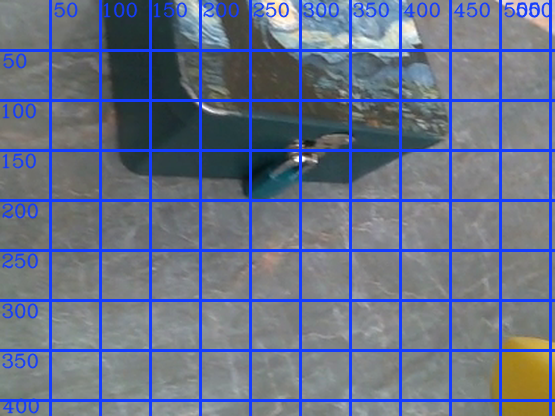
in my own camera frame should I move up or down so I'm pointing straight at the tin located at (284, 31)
Nudge it up.
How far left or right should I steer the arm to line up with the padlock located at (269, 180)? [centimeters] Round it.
Probably 2 cm to the right.
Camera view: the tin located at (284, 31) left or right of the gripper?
The tin located at (284, 31)? right.
